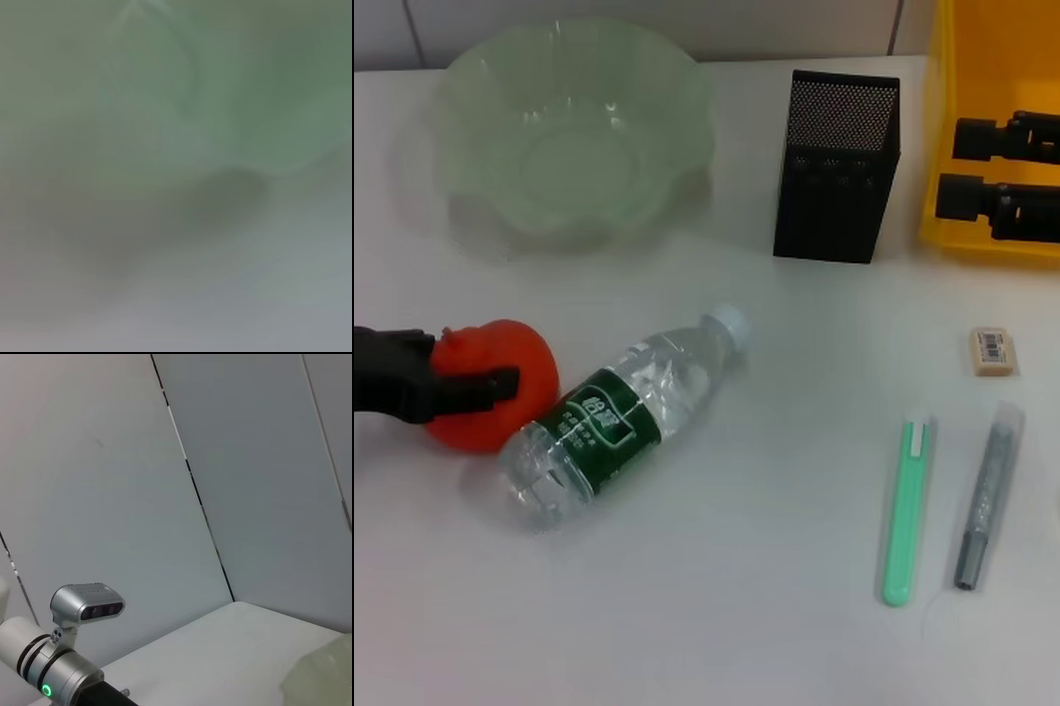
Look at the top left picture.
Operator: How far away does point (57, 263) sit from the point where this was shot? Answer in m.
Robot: Close to 0.266 m.
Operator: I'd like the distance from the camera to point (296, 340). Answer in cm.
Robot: About 26.6 cm.
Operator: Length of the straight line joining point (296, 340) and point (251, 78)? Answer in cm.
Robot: The distance is about 10.8 cm.
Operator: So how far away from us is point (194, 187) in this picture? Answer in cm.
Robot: Somewhere near 30.0 cm.
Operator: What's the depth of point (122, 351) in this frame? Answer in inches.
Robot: Point (122, 351) sits about 9.9 in away.
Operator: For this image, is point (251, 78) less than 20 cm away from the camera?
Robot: No
